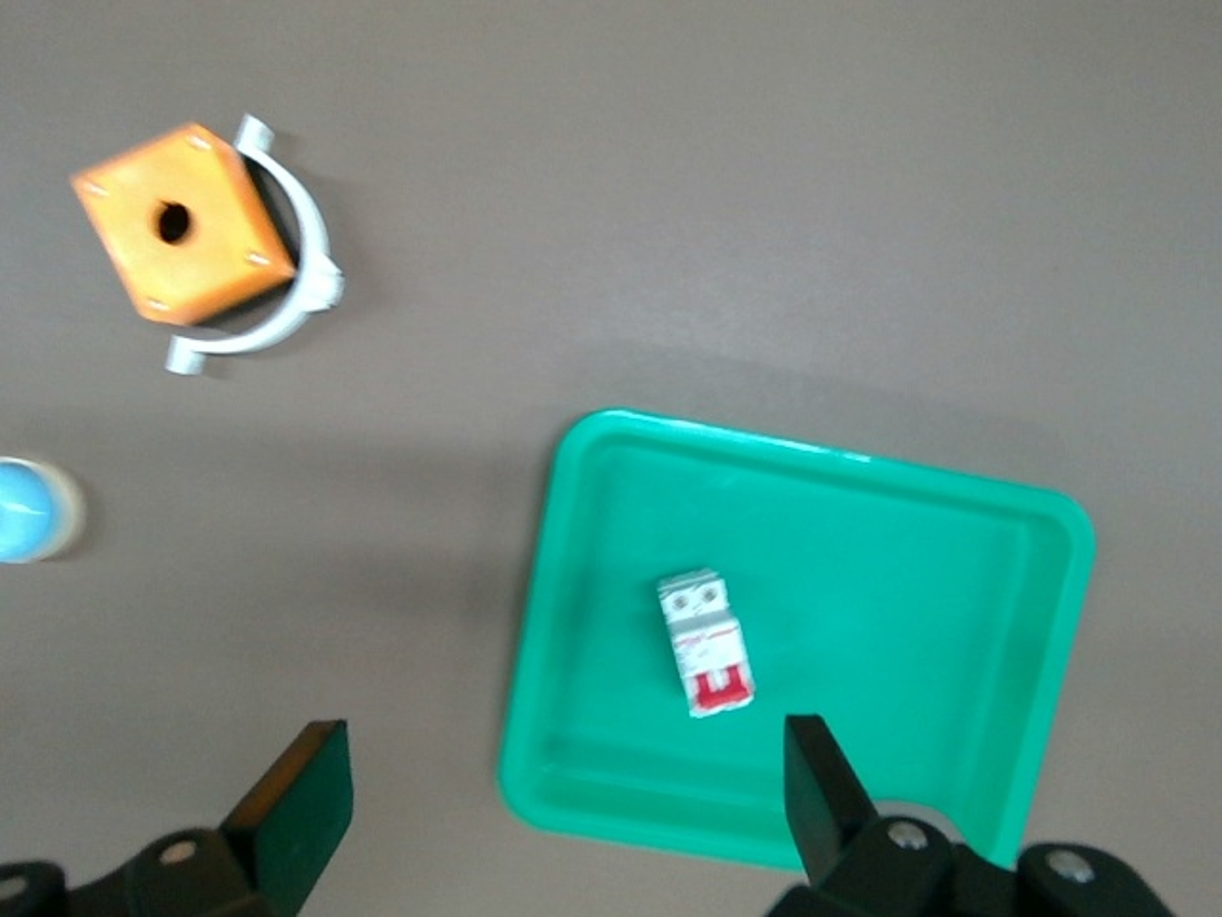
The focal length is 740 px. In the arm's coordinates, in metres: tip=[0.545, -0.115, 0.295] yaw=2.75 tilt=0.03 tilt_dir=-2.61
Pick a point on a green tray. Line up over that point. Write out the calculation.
Green tray: pixel (905, 597)
Going straight down, the gripper lands at: (583, 518)
Offset right in the picture ≈ 0.204 m
Offset up in the picture ≈ -0.055 m
Picture right, in the arm's axes = (cos(yaw), sin(yaw)) = (cos(2.75), sin(2.75)) = (-0.924, 0.382)
Picture up, in the arm's axes = (-sin(yaw), cos(yaw)) = (-0.382, -0.924)
Move = offset right × picture right + offset up × picture up = 0.204 × (-0.924, 0.382) + (-0.055) × (-0.382, -0.924) = (-0.167, 0.129) m
New position = tip + move = (0.545, -0.115) + (-0.167, 0.129) = (0.378, 0.014) m
Distance to move = √((-0.167)² + 0.129²) = 0.211 m
Lined up already (within 0.02 m)? 0.211 ≥ 0.02, so no
